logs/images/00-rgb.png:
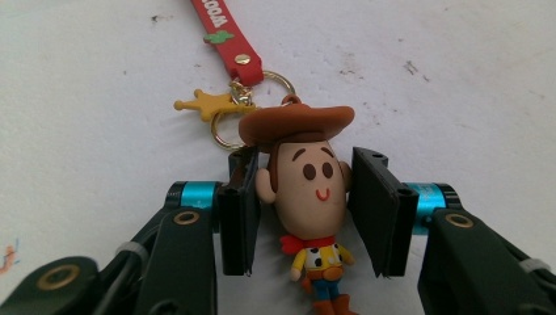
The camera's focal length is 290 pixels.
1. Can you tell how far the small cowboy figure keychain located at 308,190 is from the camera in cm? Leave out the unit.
7.8
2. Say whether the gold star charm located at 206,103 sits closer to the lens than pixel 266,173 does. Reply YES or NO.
NO
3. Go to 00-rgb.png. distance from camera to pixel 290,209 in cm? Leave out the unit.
7.8
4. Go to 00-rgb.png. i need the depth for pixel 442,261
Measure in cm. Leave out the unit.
6.1
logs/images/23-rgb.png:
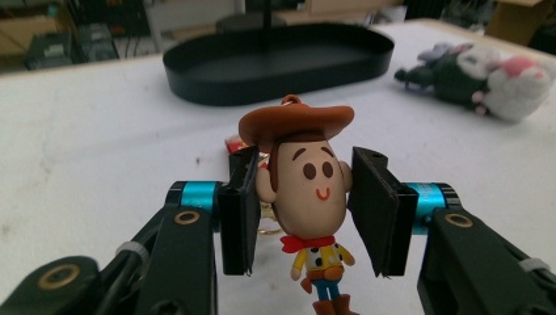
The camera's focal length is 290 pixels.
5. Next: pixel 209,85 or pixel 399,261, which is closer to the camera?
pixel 399,261
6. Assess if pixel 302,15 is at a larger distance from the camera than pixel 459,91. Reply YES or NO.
YES
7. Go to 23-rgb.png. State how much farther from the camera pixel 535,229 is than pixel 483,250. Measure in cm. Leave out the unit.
12.2
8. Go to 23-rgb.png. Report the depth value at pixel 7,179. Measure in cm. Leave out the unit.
20.9
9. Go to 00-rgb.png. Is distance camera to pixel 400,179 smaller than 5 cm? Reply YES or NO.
NO
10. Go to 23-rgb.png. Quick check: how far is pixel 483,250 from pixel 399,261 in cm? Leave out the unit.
2.3
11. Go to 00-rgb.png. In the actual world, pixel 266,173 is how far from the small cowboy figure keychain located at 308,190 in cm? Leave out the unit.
1.3
